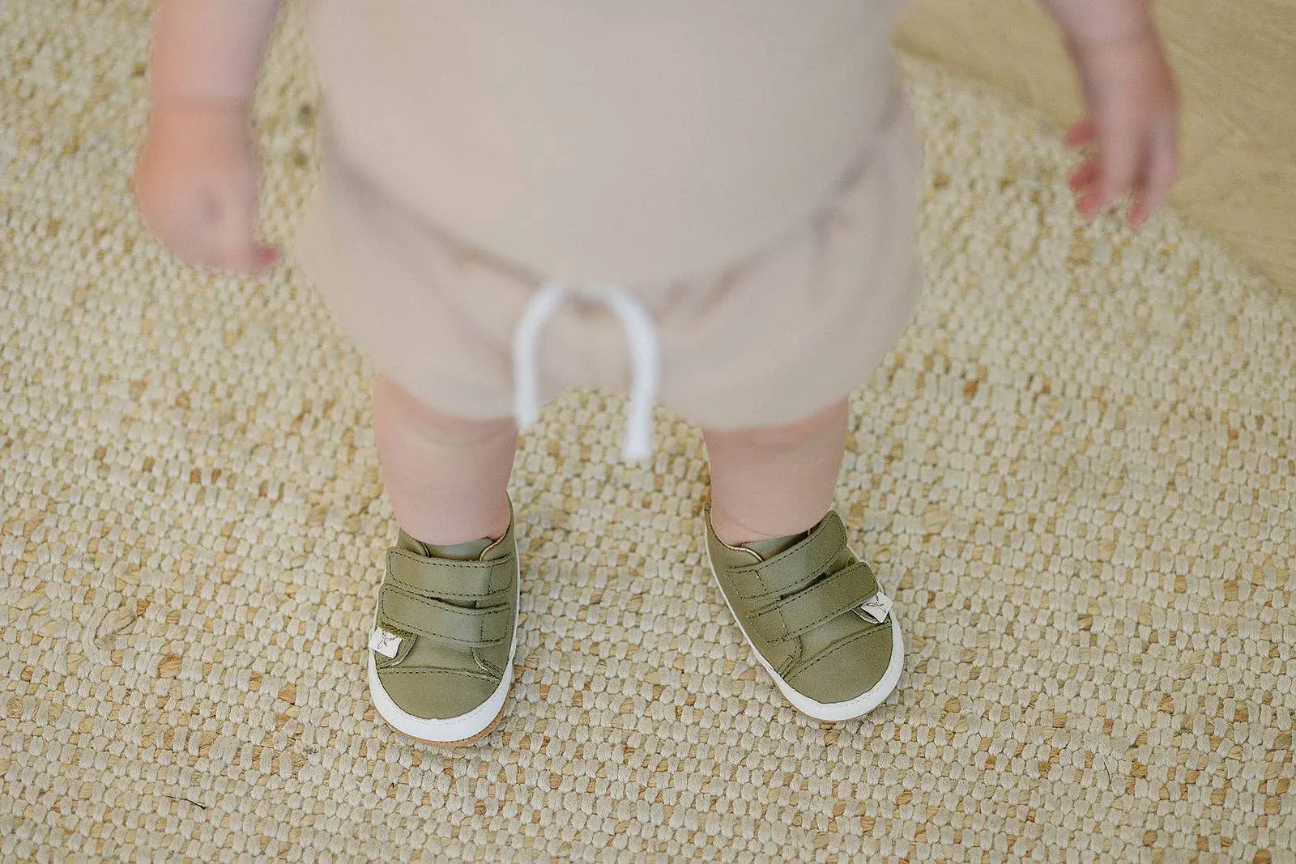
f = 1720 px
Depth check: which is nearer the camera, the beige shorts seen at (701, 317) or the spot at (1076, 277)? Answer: Looks like the beige shorts seen at (701, 317).
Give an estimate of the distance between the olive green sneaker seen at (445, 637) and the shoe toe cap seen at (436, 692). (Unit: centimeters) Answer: Best guess: 2.6 centimeters.
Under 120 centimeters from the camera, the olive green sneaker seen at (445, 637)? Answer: Yes
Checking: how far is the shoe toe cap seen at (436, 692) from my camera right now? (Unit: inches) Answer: Around 32.8 inches.
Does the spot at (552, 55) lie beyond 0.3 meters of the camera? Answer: Yes
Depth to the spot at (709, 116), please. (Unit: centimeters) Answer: It's about 58.8 centimeters away.
